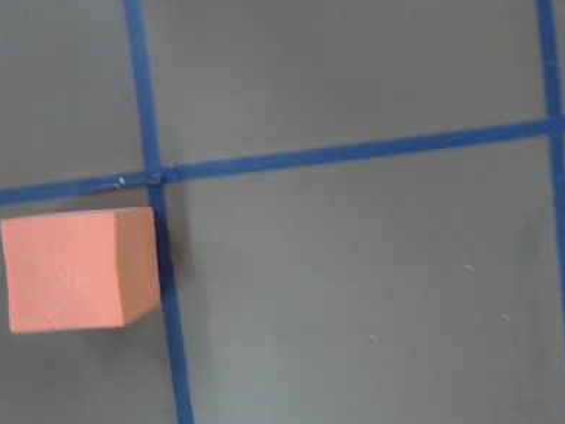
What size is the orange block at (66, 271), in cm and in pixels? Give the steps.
Real size ≈ 7.9 cm
Edge pixels: (6, 276), (157, 264)
Apparent size = sqrt((157 - 6)^2 + (276 - 264)^2) = 151 px
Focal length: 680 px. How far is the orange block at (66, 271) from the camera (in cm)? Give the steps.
Distance from the camera = focal length * real size / apparent size = 680 * 7.9 / 151 = 35.6 cm
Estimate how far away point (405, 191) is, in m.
0.406
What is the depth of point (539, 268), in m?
0.410
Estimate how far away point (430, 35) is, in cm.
39.8
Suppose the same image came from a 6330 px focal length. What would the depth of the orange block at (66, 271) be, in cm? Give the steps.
Distance from the camera = focal length * real size / apparent size = 6330 * 7.9 / 151 = 331.2 cm
